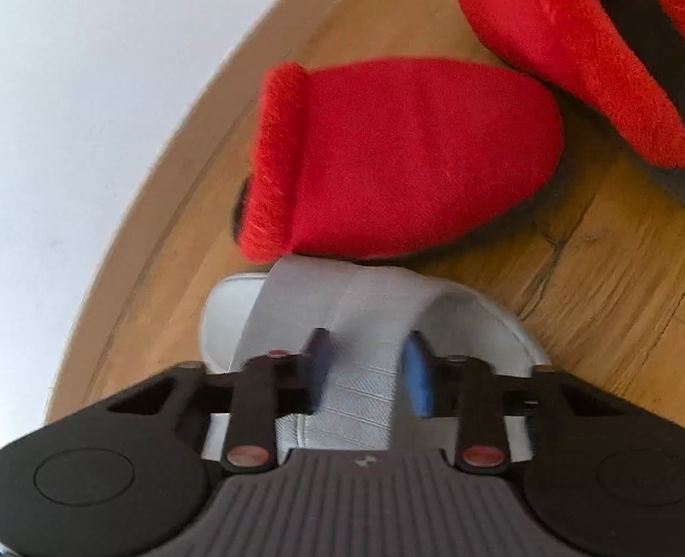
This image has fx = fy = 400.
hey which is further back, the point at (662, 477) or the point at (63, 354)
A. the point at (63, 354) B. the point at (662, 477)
A

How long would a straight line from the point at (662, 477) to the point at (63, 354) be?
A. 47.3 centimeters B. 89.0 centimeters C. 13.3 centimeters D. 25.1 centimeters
A

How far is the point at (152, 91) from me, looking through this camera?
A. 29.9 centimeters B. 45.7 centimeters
A

